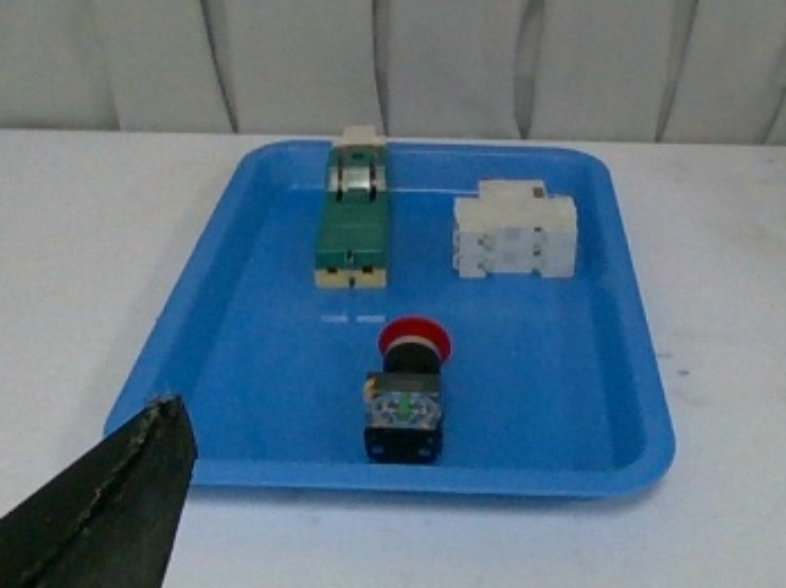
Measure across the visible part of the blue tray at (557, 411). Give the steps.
True size ≈ 26.1 cm
Opposite edges: (164, 310), (646, 325)
Apparent size = √((646 - 164)² + (325 - 310)²) = 482 px
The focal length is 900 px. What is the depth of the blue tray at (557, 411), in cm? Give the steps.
Depth = focal length · true size / apparent size = 900 · 26.1 / 482 = 48.7 cm
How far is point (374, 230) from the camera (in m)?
0.58
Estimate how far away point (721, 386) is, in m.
0.49
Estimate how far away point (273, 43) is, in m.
0.68
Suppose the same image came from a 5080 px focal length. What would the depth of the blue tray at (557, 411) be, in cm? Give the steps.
Depth = focal length · true size / apparent size = 5080 · 26.1 / 482 = 275.1 cm
